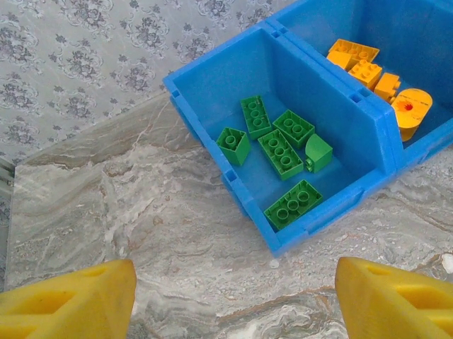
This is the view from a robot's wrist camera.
wrist camera: gripper needs up or down to point at the blue bin located at [274, 61]?
Up.
If the hand keeps moving straight where it points, how far until the fingertips are level with the blue bin located at [274, 61]?
Approx. 13.0 in.
After going 5.2 in forward, am I still short of the green plastic brick located at [287, 162]? True or false?
True.
How far should you strafe to line up with the green plastic brick located at [287, 162]?
Right by 2.7 in.
